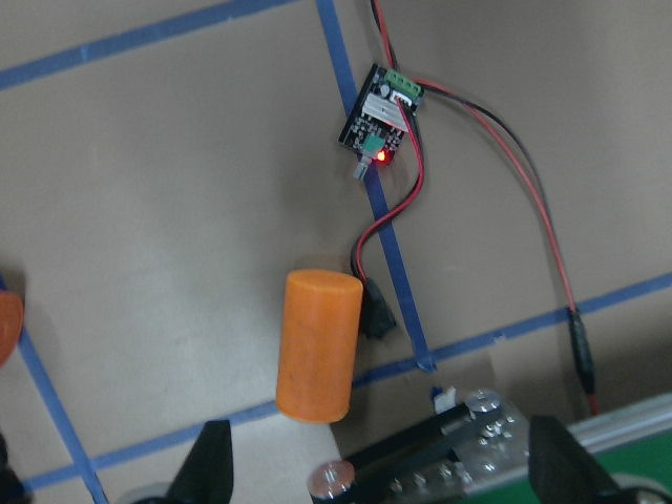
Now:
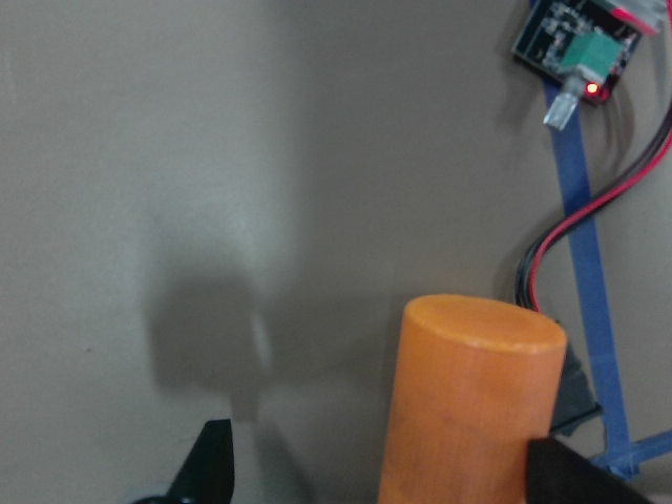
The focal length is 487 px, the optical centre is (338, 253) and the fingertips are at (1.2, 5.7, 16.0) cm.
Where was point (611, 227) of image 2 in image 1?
[401, 227]
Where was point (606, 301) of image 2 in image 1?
[403, 269]
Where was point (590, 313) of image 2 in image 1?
[396, 275]
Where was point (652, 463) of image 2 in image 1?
[444, 363]
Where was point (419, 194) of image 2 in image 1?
[298, 212]
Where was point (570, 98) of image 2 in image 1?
[363, 165]
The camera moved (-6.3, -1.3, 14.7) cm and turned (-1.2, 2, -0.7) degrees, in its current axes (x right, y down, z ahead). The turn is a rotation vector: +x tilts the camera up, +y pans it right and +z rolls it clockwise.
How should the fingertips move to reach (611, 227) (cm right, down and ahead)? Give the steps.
Same point in image 1: (401, 227)
Lens distortion: small
Corrected for the turn = (401, 227) rotated by (1.2, -2, 0.7) degrees = (384, 218)
Parallax in x = 384 − 611 = -227 px
Pixels from centre = 384 − 338 = 46 px
Depth = (focal length × move right − pixels from centre × move ahead) ÷ parallax = (487 × (-6.3) − 46 × 14.7) ÷ (-227) = (-3068.1 − 676.2) ÷ (-227) = -3744.3 ÷ (-227) = 16.5 cm
Right of the camera = (x − centre x) × depth ÷ focal length = (611 − 338) × 16.5 ÷ 487 = 9.2 cm
Down from the camera = (y − centre y) × depth ÷ focal length = (227 − 253) × 16.5 ÷ 487 = -0.9 cm
From the fingertips = (right, down, depth) − fingertips = (9.2, -0.9, 16.5) − (1.2, 5.7, 16.0) = (8.0, -6.6, 0.5) cm
Would the fingertips close on that exact spot? no
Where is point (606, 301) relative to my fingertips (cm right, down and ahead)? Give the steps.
Same point in image 1: (403, 269)
Lens distortion: small
Corrected for the turn = (403, 269) rotated by (1.2, -2, 0.7) degrees = (386, 259)
Parallax in x = 386 − 606 = -220 px
Pixels from centre = 386 − 338 = 48 px
Depth = (focal length × move right − pixels from centre × move ahead) ÷ parallax = (487 × (-6.3) − 48 × 14.7) ÷ (-220) = (-3068.1 − 705.6) ÷ (-220) = -3773.7 ÷ (-220) = 17.2 cm
Right of the camera = (x − centre x) × depth ÷ focal length = (606 − 338) × 17.2 ÷ 487 = 9.5 cm
Down from the camera = (y − centre y) × depth ÷ focal length = (301 − 253) × 17.2 ÷ 487 = 1.7 cm
From the fingertips = (right, down, depth) − fingertips = (9.5, 1.7, 17.2) − (1.2, 5.7, 16.0) = (8.3, -4.0, 1.2) cm
Would the fingertips close on that exact spot? no
